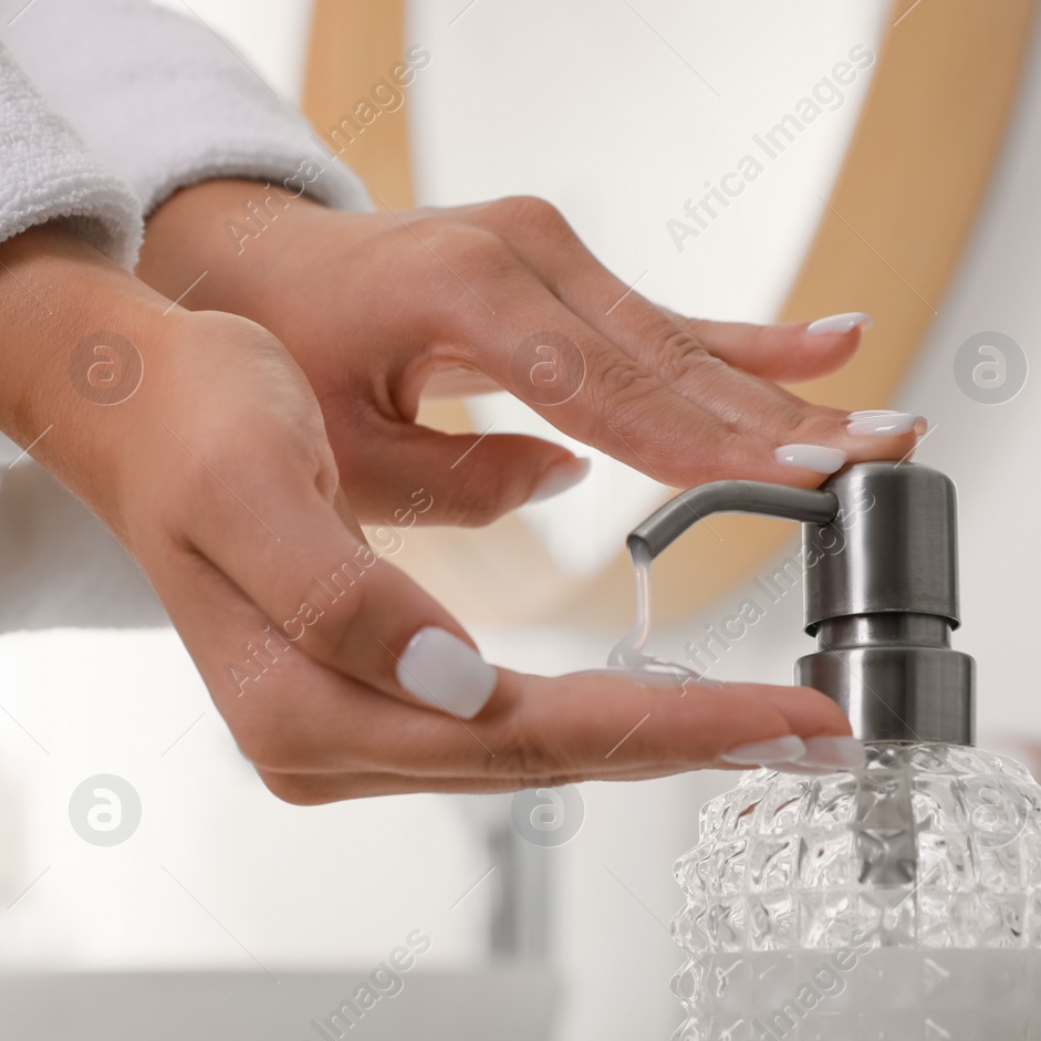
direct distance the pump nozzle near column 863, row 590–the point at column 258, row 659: 11.0 centimetres
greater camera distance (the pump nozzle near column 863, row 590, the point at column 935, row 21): the point at column 935, row 21
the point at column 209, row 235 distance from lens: 40.1 centimetres
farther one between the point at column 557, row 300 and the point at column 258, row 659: the point at column 557, row 300
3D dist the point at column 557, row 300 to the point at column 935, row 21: 13.3 centimetres
